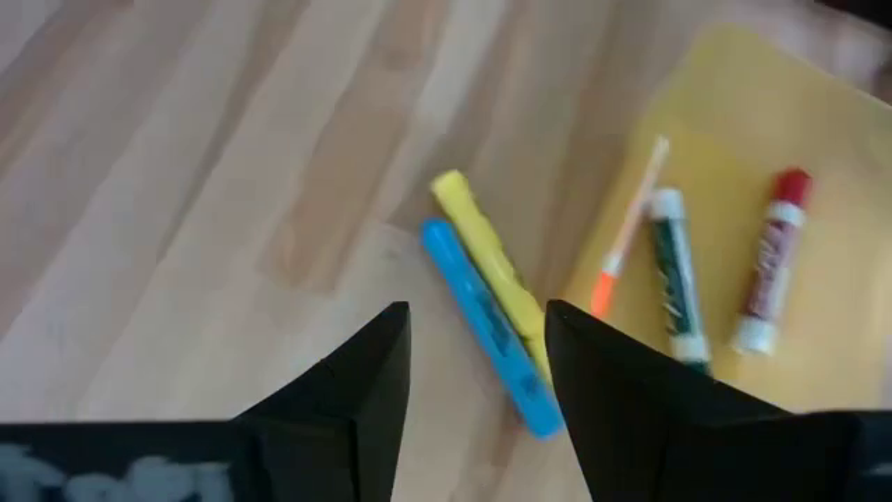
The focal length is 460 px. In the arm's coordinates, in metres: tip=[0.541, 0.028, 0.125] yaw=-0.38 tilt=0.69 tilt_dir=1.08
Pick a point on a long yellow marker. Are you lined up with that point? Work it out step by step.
Long yellow marker: pixel (450, 187)
Going straight down, the gripper lands at: (441, 367)
Offset right in the picture ≈ 0.002 m
Offset up in the picture ≈ 0.088 m
Picture right, in the arm's axes = (cos(yaw), sin(yaw)) = (cos(-0.38), sin(-0.38)) = (0.929, -0.371)
Picture up, in the arm's axes = (-sin(yaw), cos(yaw)) = (0.371, 0.929)
Move = offset right · picture right + offset up · picture up = 0.002 · (0.929, -0.371) + 0.088 · (0.371, 0.929) = (0.035, 0.081) m
Goal = tip + move = (0.541, 0.028) + (0.035, 0.081) = (0.576, 0.109) m
Length of the move = √(0.035² + 0.081²) = 0.088 m
Lined up (within 0.02 m)? 0.088 ≥ 0.02, so no
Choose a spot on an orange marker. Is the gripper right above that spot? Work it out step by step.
Orange marker: pixel (602, 292)
Going straight down, the gripper lands at: (441, 367)
Offset right in the picture ≈ 0.081 m
Offset up in the picture ≈ 0.037 m
Picture right, in the arm's axes = (cos(yaw), sin(yaw)) = (cos(-0.38), sin(-0.38)) = (0.929, -0.371)
Picture up, in the arm's axes = (-sin(yaw), cos(yaw)) = (0.371, 0.929)
Move = offset right · picture right + offset up · picture up = 0.081 · (0.929, -0.371) + 0.037 · (0.371, 0.929) = (0.089, 0.004) m
Goal = tip + move = (0.541, 0.028) + (0.089, 0.004) = (0.630, 0.032) m
Length of the move = √(0.089² + 0.004²) = 0.089 m
Lined up (within 0.02 m)? 0.089 ≥ 0.02, so no
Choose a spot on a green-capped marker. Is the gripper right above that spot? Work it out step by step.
Green-capped marker: pixel (666, 202)
Going straight down, the gripper lands at: (441, 367)
Offset right in the picture ≈ 0.122 m
Offset up in the picture ≈ 0.088 m
Picture right, in the arm's axes = (cos(yaw), sin(yaw)) = (cos(-0.38), sin(-0.38)) = (0.929, -0.371)
Picture up, in the arm's axes = (-sin(yaw), cos(yaw)) = (0.371, 0.929)
Move = offset right · picture right + offset up · picture up = 0.122 · (0.929, -0.371) + 0.088 · (0.371, 0.929) = (0.146, 0.036) m
Goal = tip + move = (0.541, 0.028) + (0.146, 0.036) = (0.687, 0.064) m
Length of the move = √(0.146² + 0.036²) = 0.150 m
Lined up (within 0.02 m)? 0.150 ≥ 0.02, so no
